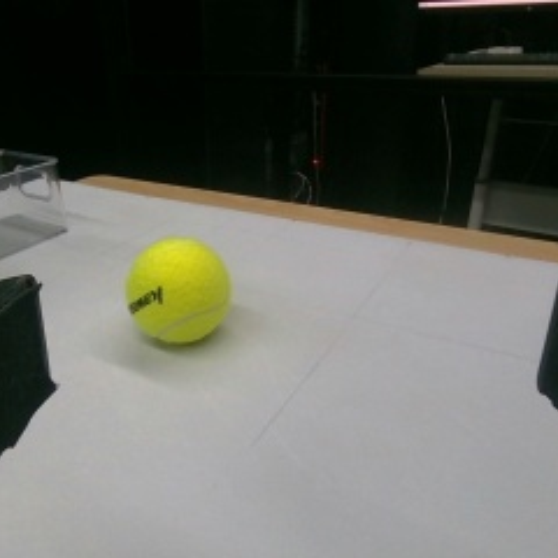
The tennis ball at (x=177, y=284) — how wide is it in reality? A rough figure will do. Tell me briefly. That'd be about 61 mm.
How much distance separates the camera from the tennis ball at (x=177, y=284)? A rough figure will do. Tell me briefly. Around 290 mm.
